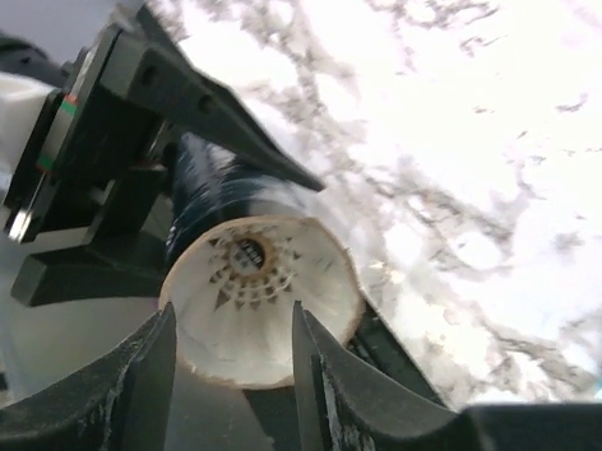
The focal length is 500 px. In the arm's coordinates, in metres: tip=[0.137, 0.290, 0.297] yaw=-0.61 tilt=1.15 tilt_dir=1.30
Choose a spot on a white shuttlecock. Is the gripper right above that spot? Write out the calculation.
White shuttlecock: pixel (234, 286)
Where the gripper would land: (471, 329)
Error right in the image ≈ -0.025 m
Error up in the image ≈ 0.014 m
Image right, in the arm's axes = (cos(yaw), sin(yaw)) = (cos(-0.61), sin(-0.61)) = (0.820, -0.573)
Image up, in the arm's axes = (-sin(yaw), cos(yaw)) = (0.573, 0.820)
Move = error right × image right + error up × image up = -0.025 × (0.820, -0.573) + 0.014 × (0.573, 0.820) = (-0.012, 0.026) m
New position = tip + move = (0.137, 0.290) + (-0.012, 0.026) = (0.125, 0.316) m
Length of the move = √((-0.012)² + 0.026²) = 0.029 m
Lined up (within 0.02 m)? 0.029 ≥ 0.02, so no
